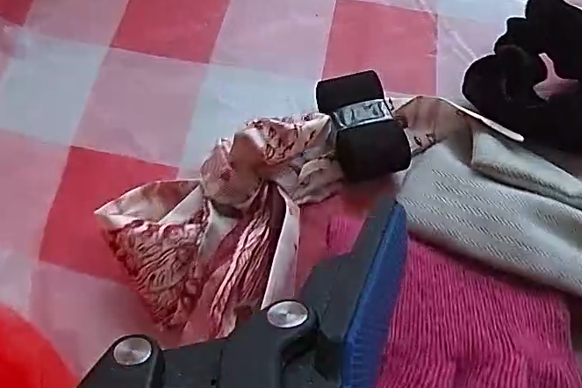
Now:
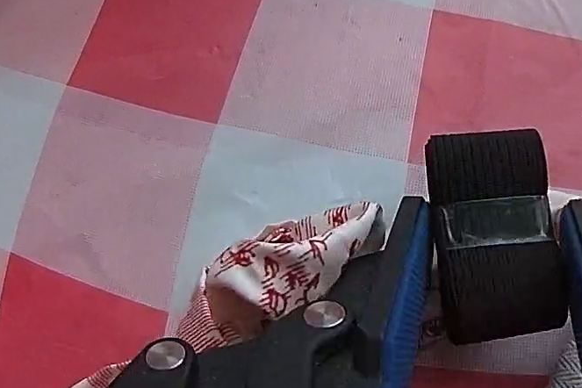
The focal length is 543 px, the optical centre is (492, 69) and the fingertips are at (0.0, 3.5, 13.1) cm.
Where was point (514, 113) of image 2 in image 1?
[386, 55]
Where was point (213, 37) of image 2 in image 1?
[203, 16]
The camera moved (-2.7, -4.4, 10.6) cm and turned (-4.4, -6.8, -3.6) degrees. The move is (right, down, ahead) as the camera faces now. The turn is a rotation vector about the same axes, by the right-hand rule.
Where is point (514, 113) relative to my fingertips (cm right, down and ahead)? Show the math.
Match in image 1: (386, 55)
Lens distortion: small
Corrected for the turn = (386, 55) rotated by (4.4, 6.8, 3.6) degrees = (454, 9)
Disparity in y = 9 - 113 = -104 px
Pixels from centre = 9 - 69 = -60 px
Depth = (focal length * move down - pixels from centre * move ahead) / disparity = (543 * (-4.4) - (-60) * 10.6) / (-104) = (-2389.2 - (-636)) / (-104) = -1753.2 / (-104) = 16.9 cm
Right of the camera = (x - centre x) * depth / focal length = (514 - 492) * 16.9 / 543 = 0.7 cm
Down from the camera = (y - centre y) * depth / focal length = (113 - 69) * 16.9 / 543 = 1.4 cm
From the fingertips = (right, down, depth) - fingertips = (0.7, 1.4, 16.9) - (0.0, 3.5, 13.1) = (0.7, -2.1, 3.8) cm
Between the fingers? no
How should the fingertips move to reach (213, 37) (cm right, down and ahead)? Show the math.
Match in image 1: (203, 16)
Lens distortion: too large to triangulate
Depth ~ 15.3 cm
Right of the camera ~ -8.7 cm
Down from the camera ~ -1.0 cm
From the fingertips = (right, down, depth) - fingertips = (-8.7, -1.0, 15.3) - (0.0, 3.5, 13.1) = (-8.7, -4.5, 2.2) cm
Between the fingers? no
